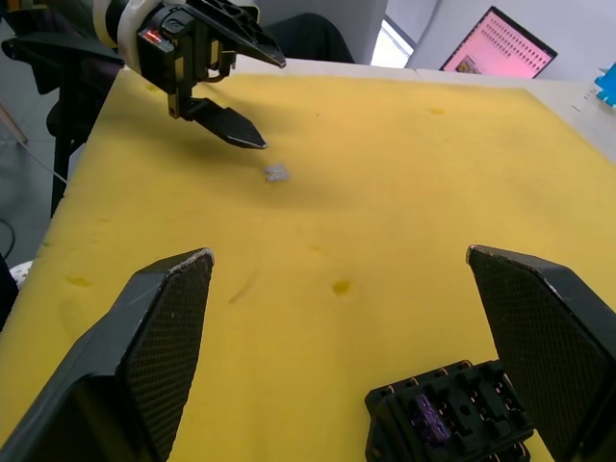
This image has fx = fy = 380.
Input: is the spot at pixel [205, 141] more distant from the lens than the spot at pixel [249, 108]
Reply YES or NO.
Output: NO
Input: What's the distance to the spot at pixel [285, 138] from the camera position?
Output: 342mm
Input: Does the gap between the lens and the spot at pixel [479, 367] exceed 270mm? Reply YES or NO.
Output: NO
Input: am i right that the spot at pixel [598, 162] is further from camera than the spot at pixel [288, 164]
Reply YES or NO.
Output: YES
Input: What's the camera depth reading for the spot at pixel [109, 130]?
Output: 310mm
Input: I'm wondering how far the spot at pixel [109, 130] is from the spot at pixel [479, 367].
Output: 315mm
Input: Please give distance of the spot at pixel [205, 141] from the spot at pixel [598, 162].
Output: 421mm
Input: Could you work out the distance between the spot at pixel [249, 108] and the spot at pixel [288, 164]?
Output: 92mm
